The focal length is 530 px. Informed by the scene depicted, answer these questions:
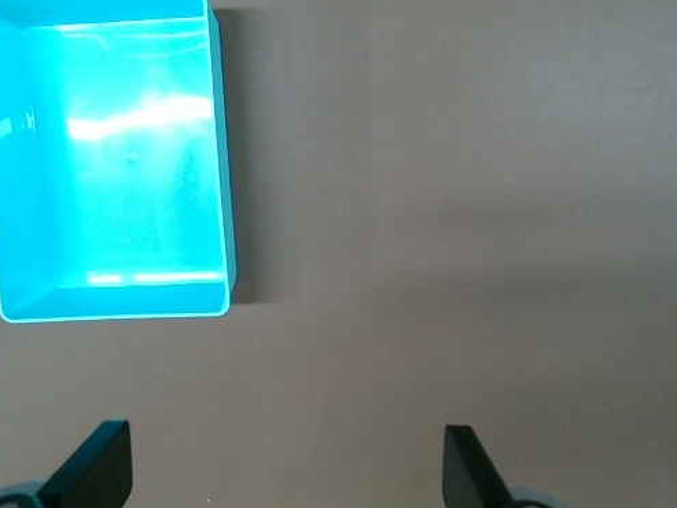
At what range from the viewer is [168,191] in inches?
24.05

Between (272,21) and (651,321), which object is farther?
(651,321)

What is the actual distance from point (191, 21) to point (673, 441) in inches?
30.53

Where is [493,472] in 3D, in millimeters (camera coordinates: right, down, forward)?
(36, 51, 125)

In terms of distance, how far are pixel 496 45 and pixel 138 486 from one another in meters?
0.694

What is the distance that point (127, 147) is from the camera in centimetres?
60.0

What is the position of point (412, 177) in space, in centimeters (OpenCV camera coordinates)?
(8.4, -8.7, 61.4)

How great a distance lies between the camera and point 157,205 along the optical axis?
61.4cm

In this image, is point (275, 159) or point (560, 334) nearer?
point (275, 159)

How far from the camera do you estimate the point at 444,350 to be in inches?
25.80

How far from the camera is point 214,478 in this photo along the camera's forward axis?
0.683 meters

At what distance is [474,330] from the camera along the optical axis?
0.651m

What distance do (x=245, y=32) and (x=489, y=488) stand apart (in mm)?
564

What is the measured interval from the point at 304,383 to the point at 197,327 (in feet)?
0.488

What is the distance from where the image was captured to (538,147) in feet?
2.004

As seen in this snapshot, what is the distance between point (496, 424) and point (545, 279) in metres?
0.195

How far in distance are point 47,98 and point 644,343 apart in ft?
2.506

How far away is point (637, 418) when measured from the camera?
679 mm

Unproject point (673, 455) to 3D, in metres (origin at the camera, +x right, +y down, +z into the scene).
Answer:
(0.429, 0.258, 0.690)

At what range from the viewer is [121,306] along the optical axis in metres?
0.574

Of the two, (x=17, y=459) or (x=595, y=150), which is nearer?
(x=595, y=150)

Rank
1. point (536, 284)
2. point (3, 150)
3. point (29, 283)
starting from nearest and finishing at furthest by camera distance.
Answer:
point (3, 150) < point (29, 283) < point (536, 284)

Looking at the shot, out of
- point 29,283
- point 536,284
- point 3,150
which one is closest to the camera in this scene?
point 3,150
